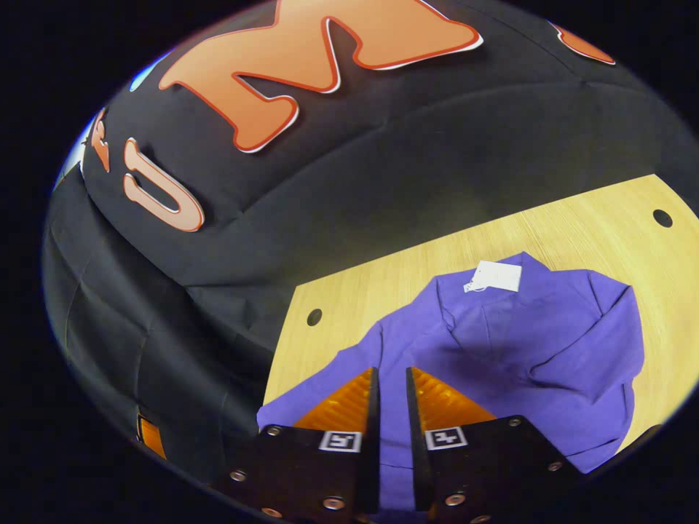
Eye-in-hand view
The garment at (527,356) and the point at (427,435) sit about 0.27 m from each other.
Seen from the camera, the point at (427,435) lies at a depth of 0.06 m.
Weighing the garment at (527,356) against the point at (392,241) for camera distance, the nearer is the garment at (527,356).
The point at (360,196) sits 0.37 m from the camera.
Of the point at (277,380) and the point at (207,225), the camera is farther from the point at (277,380).
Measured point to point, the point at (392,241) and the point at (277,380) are 0.49 m apart.
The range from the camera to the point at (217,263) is 0.60 m.
